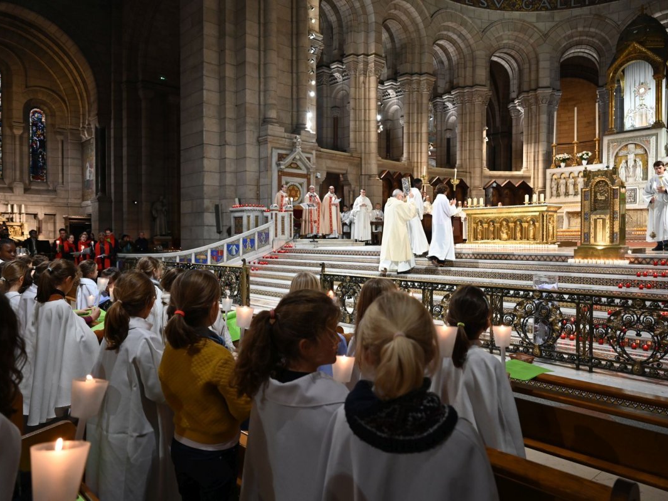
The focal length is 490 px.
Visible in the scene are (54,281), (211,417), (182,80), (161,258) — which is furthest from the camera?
(182,80)

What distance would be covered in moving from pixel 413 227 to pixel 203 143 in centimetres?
886

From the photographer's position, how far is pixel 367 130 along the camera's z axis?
20395 mm

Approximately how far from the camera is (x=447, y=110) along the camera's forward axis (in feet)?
82.9

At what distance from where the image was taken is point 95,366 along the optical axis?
263 cm

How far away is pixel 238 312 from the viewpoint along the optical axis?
11.7 feet

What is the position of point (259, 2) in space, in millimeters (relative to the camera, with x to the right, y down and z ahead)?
(-2550, -8567, 16756)

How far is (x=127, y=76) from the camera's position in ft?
74.7

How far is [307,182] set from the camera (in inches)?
691

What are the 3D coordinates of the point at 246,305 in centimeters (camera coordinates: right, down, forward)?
(-142, 89, 794)

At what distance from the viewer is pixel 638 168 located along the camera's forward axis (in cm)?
1703

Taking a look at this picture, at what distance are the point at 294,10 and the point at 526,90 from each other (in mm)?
12638

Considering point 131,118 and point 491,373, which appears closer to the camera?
point 491,373

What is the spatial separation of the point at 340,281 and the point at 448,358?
183 inches

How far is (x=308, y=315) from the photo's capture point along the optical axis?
5.51 feet

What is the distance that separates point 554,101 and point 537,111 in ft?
3.37

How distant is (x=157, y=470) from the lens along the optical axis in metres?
2.47

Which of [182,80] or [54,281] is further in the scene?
[182,80]

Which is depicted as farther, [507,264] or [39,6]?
[39,6]

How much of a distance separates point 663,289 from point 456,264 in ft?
12.6

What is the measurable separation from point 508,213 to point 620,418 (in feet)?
38.7

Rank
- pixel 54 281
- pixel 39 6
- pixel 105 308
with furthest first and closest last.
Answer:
pixel 39 6, pixel 105 308, pixel 54 281

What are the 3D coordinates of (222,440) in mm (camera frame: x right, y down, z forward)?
(-464, 796, 2035)
